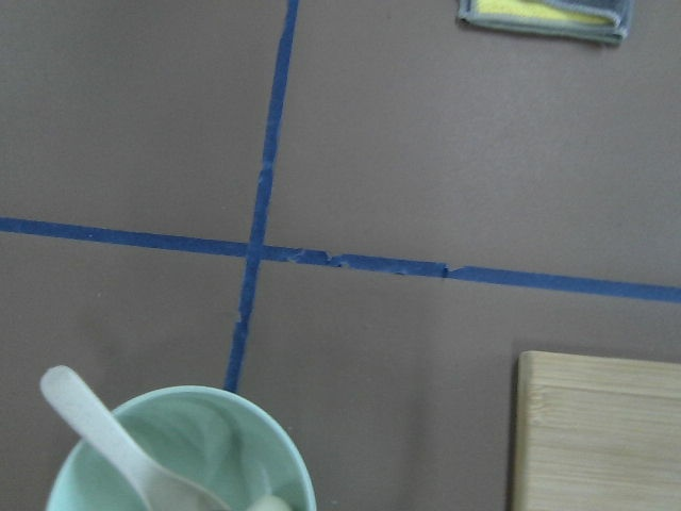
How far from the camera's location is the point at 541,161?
1.098 ft

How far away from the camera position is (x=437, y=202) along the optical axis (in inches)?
13.01

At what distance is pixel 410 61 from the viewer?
14.01 inches

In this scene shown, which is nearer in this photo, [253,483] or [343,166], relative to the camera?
[253,483]

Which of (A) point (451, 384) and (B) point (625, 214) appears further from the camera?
(B) point (625, 214)

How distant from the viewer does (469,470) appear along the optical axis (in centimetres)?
29.3

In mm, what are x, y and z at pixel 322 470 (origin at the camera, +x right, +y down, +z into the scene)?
(-11, 130, 296)

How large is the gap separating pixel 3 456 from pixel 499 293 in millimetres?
328

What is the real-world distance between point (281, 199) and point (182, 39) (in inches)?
5.89

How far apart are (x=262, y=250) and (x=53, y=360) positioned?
0.496 ft

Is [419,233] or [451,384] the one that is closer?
[451,384]

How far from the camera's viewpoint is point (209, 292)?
32.3cm

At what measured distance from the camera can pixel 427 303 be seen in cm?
31.6

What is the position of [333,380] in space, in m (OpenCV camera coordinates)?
(-0.005, 0.079, 0.307)

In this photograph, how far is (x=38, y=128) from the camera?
0.356 meters

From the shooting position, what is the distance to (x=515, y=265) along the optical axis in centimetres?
31.9

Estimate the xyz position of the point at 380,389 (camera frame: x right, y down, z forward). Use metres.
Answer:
(0.024, 0.084, 0.305)

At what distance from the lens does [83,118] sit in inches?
14.01

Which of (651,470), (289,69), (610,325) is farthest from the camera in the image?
(289,69)

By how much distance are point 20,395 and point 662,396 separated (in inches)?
15.43

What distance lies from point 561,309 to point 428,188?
11.5 centimetres

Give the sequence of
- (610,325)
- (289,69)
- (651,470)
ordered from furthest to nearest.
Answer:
(289,69)
(610,325)
(651,470)

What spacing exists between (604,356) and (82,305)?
1.102 feet
